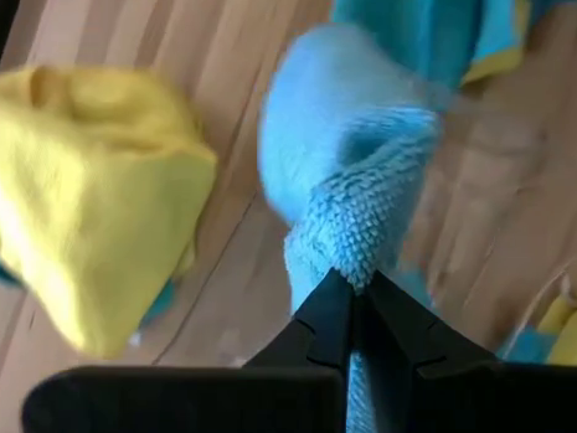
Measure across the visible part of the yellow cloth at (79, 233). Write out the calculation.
True span ≈ 20.0 cm
Opposite edges: (75, 68), (83, 351)
Apparent span = sqrt((83 - 75)^2 + (351 - 68)^2) = 283 px
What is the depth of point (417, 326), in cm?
7.2
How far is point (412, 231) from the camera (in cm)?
30.9
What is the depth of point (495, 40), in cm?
24.4
